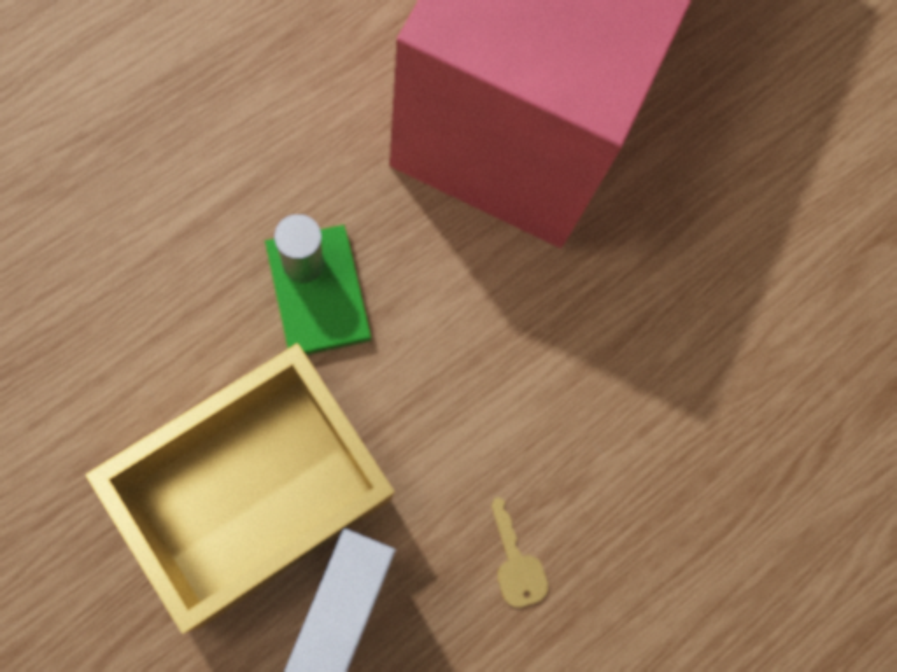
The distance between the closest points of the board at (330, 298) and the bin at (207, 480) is 0.5cm.
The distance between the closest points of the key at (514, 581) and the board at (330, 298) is 10.5cm.
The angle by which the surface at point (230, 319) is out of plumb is 90 degrees.
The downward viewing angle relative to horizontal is 76 degrees.
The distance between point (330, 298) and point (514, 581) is 17.3cm.
